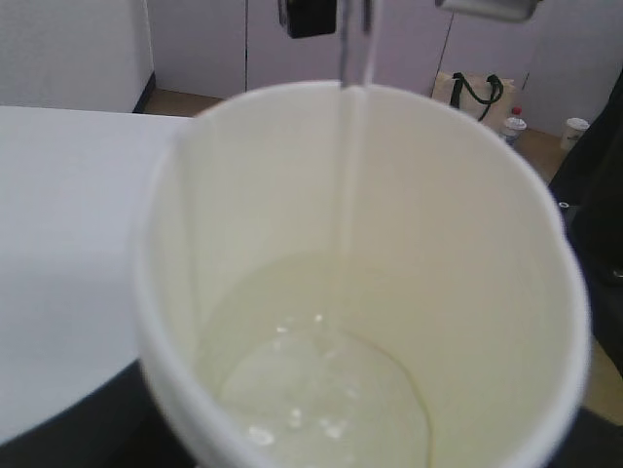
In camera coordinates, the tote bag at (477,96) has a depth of 2.0 m.
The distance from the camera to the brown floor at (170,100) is 1.9 m.
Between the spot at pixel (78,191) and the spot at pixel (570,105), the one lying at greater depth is the spot at pixel (570,105).
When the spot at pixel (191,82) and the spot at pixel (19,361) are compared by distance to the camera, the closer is the spot at pixel (19,361).
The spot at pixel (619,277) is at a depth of 0.3 m.
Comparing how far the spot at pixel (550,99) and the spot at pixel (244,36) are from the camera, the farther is the spot at pixel (550,99).
